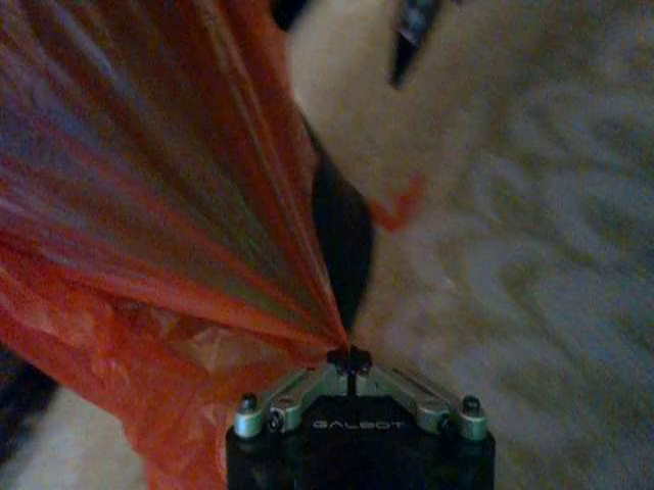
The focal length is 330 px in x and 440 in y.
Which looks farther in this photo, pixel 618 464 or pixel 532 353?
pixel 532 353

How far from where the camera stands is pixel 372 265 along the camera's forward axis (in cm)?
31.1

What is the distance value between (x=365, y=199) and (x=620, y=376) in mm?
237

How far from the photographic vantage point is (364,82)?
0.486 metres

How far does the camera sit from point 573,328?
193mm

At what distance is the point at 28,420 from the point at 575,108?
102.4 centimetres

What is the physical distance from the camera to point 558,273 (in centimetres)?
21.0

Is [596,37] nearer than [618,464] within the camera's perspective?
No

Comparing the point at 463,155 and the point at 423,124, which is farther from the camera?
the point at 423,124

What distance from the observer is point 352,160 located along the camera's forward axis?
0.412 meters

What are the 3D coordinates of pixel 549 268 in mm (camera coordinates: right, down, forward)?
(140, 10, 215)

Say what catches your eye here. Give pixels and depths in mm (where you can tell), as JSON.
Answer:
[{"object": "trash bin", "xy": [341, 240], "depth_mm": 299}, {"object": "garbage bag", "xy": [153, 204]}]

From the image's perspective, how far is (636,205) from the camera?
0.201m

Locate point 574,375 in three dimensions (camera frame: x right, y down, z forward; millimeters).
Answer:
(134, 52, 183)

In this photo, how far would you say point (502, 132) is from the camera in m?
0.288

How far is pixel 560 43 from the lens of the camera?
0.957ft

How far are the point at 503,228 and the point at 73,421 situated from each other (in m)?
0.701

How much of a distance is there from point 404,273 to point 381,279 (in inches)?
0.85
